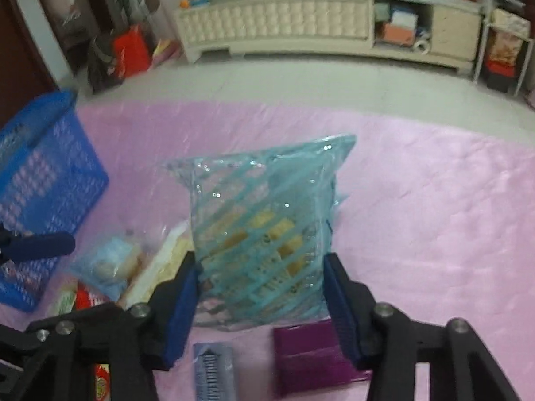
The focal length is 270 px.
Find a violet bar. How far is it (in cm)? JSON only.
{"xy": [215, 392], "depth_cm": 15.3}
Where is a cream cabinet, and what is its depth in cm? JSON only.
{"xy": [304, 15], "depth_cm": 110.8}
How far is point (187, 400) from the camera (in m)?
0.159
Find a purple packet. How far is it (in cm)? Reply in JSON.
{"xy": [312, 356], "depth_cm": 15.9}
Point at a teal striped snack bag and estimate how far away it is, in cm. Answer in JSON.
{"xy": [265, 227], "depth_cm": 10.1}
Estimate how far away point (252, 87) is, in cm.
118.8
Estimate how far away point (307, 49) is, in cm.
124.9
